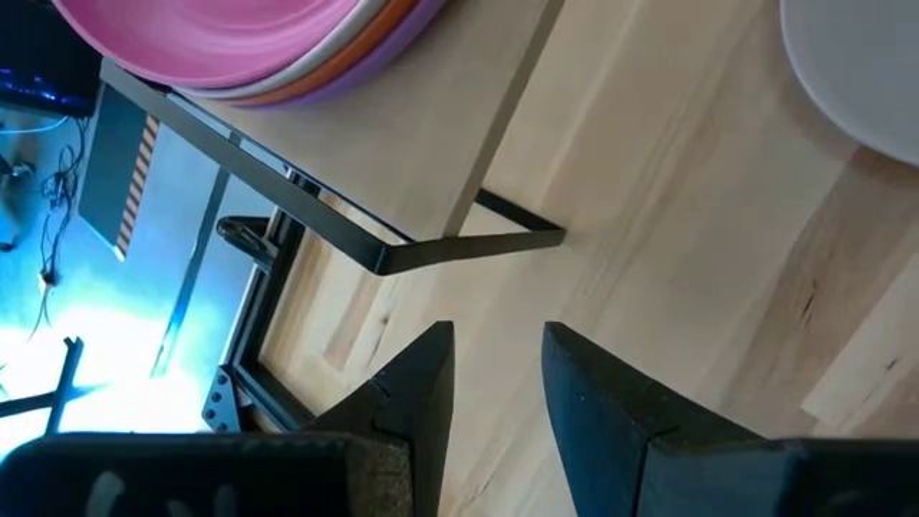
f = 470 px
Before grasping the pink plate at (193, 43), should you move the gripper right? Return JSON.
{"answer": false}
up or down, tool frame, gripper line to the pink plate, how far
(Unit: m) Return JSON. Use signs: + is down.
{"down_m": -0.073}
0.2 m forward along the gripper axis — would that still leave it short of the pink plate? Return JSON.
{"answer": false}
